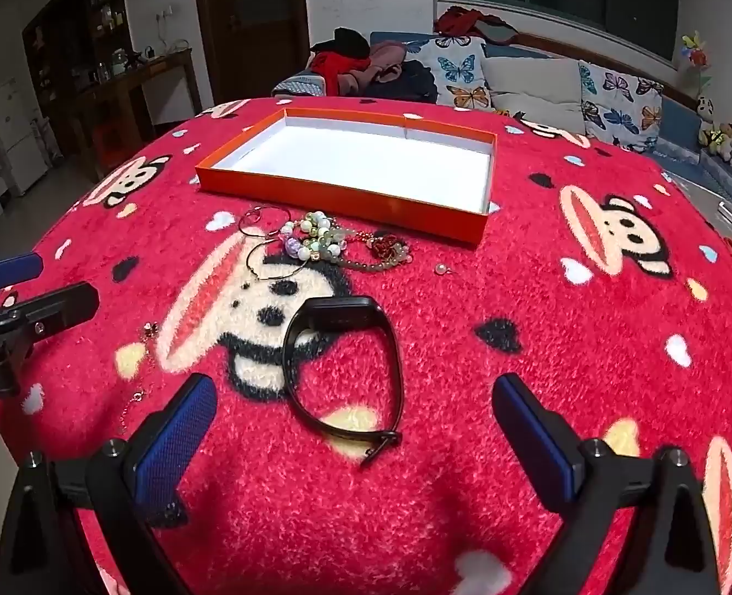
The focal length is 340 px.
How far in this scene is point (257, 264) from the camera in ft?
0.82

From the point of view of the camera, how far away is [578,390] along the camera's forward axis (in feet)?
0.56

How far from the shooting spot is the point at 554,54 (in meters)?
1.37

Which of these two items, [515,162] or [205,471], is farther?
[515,162]

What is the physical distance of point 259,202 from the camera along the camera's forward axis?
31.0cm

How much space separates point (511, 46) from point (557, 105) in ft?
1.48

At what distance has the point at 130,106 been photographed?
1.50 meters

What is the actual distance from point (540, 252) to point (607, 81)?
1.86 meters

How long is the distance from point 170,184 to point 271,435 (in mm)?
349

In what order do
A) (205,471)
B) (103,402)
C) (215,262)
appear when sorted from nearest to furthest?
(205,471)
(103,402)
(215,262)

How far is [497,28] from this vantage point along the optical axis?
4.493ft

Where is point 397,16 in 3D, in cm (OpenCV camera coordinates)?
(20.3, -166.2, 147.7)

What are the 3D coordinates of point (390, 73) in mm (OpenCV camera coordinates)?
(123, -1079, 1361)

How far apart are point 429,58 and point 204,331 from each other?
5.908ft

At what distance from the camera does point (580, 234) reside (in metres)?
0.28

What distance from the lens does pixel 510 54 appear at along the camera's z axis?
52.93 inches

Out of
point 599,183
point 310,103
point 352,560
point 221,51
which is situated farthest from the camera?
point 221,51

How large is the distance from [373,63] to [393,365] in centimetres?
163.9

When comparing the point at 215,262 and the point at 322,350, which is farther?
the point at 215,262

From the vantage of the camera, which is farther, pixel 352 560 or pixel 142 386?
pixel 142 386

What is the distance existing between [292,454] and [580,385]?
173 mm

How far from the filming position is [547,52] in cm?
139.6

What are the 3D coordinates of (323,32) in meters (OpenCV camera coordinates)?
(-0.258, -1.668, 1.622)
